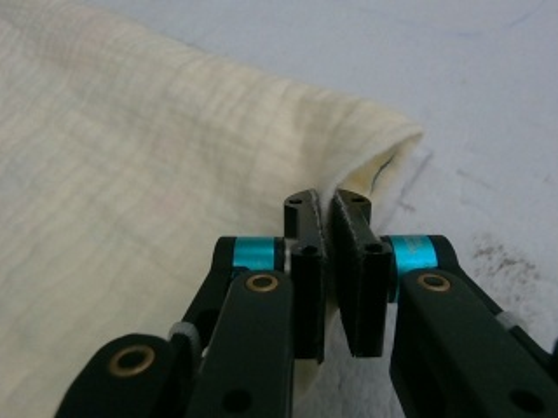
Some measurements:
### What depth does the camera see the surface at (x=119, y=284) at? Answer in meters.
roughly 0.117 m

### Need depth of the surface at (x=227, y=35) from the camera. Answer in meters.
roughly 0.173 m

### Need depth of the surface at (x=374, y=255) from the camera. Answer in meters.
roughly 0.076 m

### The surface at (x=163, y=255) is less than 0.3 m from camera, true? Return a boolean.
true

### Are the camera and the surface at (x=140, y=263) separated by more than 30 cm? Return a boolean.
false

